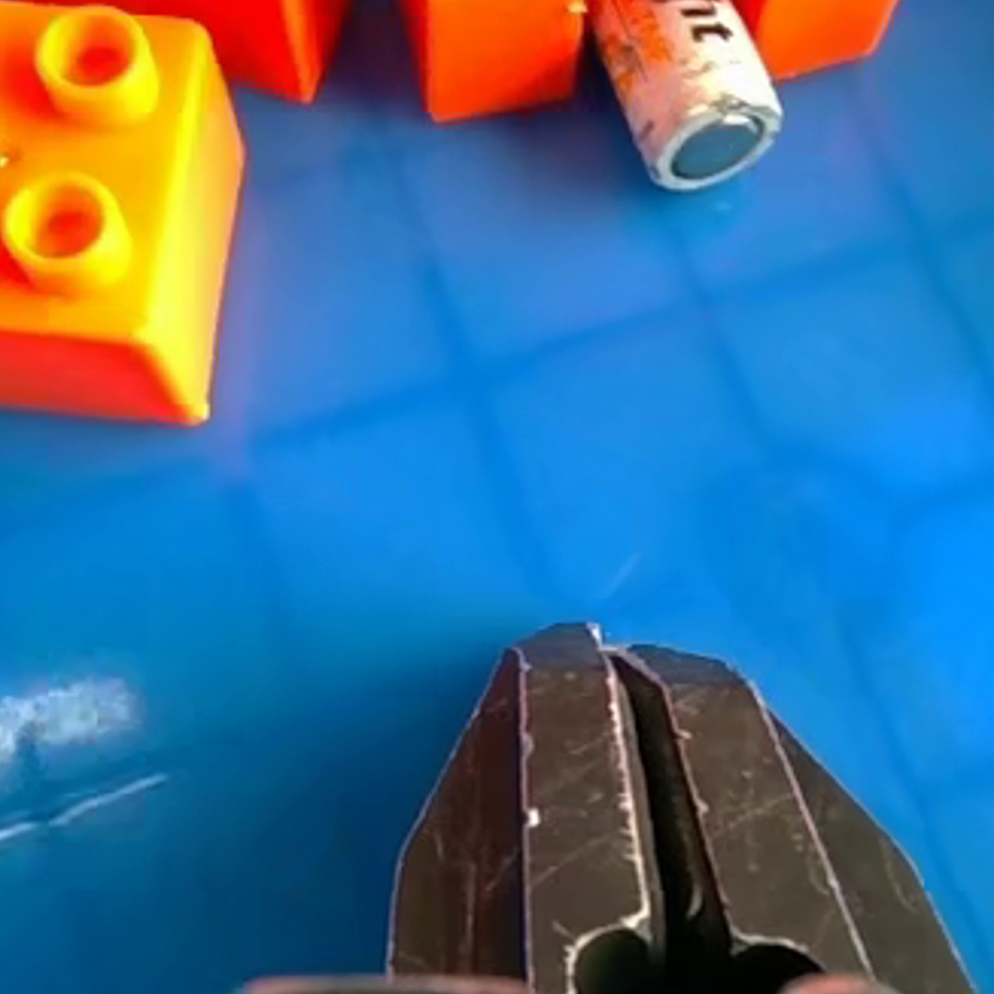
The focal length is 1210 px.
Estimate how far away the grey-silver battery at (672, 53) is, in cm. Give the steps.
Actual size: about 1.3 cm
Edge pixels: (612, 80), (743, 23)
Size in pixels = sqrt((743 - 612)^2 + (80 - 23)^2) = 143 px
Distance from the camera = focal length * actual size / size in pixels = 1210 * 1.3 / 143 = 11.0 cm
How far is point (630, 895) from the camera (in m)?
0.066
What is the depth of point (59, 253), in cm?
9.5
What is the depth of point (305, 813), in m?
0.105
